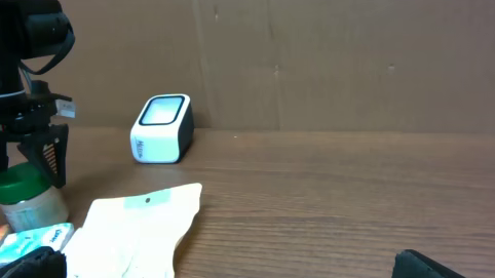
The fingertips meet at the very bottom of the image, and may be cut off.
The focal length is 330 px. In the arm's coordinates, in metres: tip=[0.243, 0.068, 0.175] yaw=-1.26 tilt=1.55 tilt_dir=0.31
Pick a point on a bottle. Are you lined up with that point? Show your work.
Bottle: pixel (31, 198)
Going straight down, the gripper lands: below the picture
Error right in the picture ≈ -0.267 m
Error up in the picture ≈ 0.260 m
Picture right, in the arm's axes = (cos(yaw), sin(yaw)) = (cos(-1.26), sin(-1.26)) = (0.306, -0.952)
Picture up, in the arm's axes = (-sin(yaw), cos(yaw)) = (0.952, 0.306)
Move = error right × picture right + error up × picture up = -0.267 × (0.306, -0.952) + 0.260 × (0.952, 0.306) = (0.166, 0.334) m
Goal = tip + move = (0.243, 0.068) + (0.166, 0.334) = (0.409, 0.402) m
Distance to move = √(0.166² + 0.334²) = 0.373 m
Lined up (within 0.02 m)? 0.373 ≥ 0.02, so no
